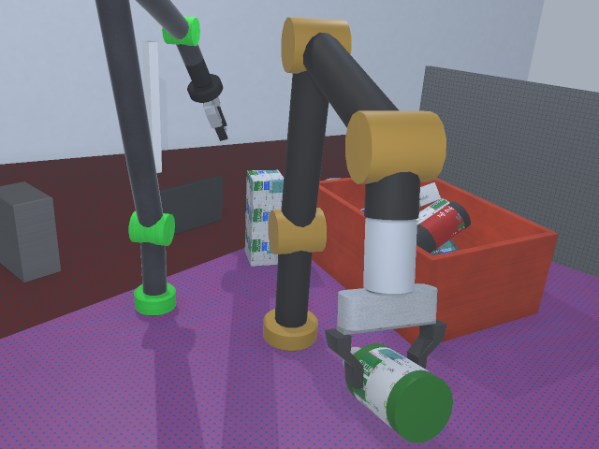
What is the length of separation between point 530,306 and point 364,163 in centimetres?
69.2

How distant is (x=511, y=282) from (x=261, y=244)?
0.498 metres

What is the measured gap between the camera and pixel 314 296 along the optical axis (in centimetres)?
110.7

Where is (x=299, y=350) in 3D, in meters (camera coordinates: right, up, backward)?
(-0.001, -0.208, -0.939)

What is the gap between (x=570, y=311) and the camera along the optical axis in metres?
1.113

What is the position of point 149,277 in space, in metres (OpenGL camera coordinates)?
(-0.262, -0.092, -0.993)

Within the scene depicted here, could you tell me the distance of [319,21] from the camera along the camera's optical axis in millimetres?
739

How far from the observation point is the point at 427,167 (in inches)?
21.53

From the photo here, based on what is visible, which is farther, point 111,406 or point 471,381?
point 471,381

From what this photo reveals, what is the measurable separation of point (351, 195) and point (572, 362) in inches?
21.78

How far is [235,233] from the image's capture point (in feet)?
9.584

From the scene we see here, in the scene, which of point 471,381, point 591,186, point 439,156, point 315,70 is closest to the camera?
point 439,156

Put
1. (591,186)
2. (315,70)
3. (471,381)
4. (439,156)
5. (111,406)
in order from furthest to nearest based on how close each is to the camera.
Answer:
(591,186) → (471,381) → (111,406) → (315,70) → (439,156)

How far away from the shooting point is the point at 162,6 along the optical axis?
3.069 ft

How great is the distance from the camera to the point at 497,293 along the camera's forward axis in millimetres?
1013

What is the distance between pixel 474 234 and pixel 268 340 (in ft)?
1.725

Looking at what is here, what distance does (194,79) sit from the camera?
122.1 centimetres

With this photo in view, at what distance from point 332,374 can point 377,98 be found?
1.555 ft

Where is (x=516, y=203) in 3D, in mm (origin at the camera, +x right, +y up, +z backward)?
(600, 58, -1566)

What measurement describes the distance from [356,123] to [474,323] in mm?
594

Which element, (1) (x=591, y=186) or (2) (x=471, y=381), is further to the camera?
(1) (x=591, y=186)

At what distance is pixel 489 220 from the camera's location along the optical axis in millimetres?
1160
